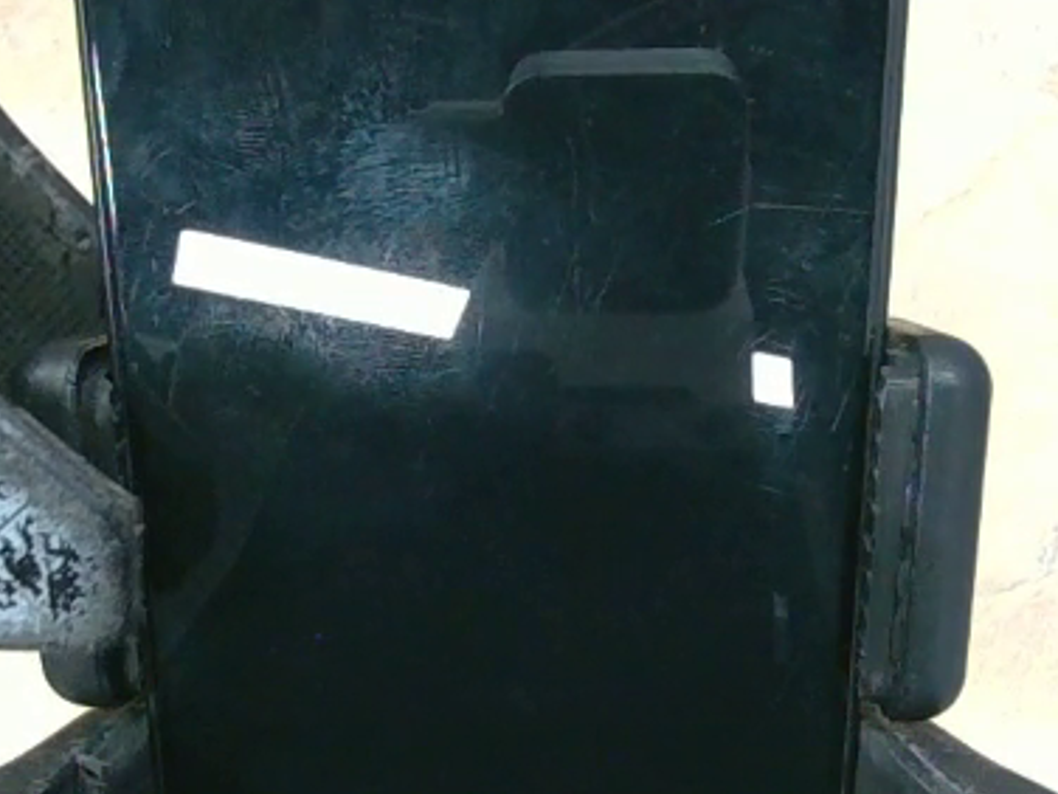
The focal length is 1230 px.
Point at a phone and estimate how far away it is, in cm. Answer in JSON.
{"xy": [499, 108], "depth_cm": 10.4}
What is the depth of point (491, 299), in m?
0.11
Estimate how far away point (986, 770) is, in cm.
10.6
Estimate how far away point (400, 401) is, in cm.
11.1
